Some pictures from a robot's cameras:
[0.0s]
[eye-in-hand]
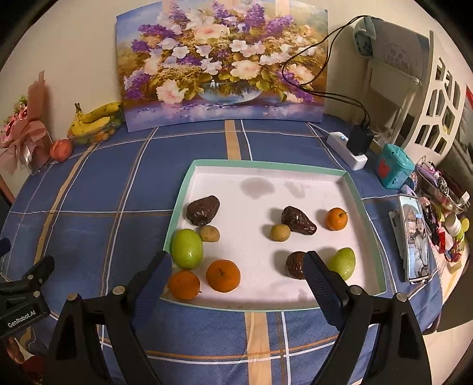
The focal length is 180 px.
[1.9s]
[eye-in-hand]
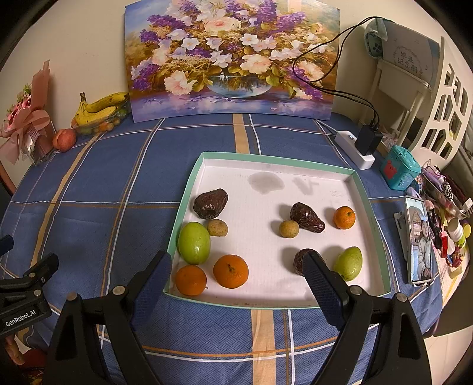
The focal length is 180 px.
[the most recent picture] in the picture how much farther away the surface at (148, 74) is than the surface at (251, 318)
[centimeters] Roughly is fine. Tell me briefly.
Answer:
by 17 cm
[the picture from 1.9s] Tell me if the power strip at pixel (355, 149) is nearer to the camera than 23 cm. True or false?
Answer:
false
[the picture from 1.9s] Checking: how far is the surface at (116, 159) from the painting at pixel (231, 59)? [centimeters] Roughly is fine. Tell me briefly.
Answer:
It's about 37 cm.
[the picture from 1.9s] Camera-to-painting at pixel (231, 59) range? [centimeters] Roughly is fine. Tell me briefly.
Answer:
Its depth is about 35 cm.
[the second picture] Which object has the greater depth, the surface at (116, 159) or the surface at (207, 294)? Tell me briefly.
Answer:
Looks like the surface at (116, 159).
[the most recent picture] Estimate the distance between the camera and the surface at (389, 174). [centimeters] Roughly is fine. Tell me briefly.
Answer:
31 cm from the camera.
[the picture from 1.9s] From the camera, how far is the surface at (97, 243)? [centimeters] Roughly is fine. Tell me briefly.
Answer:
Somewhere near 22 cm.
